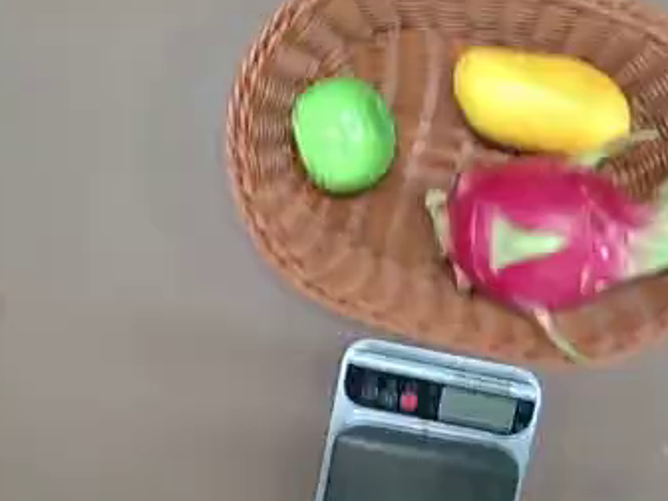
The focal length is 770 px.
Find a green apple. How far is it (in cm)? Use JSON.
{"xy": [342, 122], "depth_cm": 48.7}
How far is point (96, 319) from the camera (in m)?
0.586
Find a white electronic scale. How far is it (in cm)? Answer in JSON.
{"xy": [430, 430], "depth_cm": 56.6}
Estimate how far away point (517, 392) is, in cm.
56.1
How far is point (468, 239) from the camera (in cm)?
47.2
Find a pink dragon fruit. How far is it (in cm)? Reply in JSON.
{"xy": [537, 231], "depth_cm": 44.4}
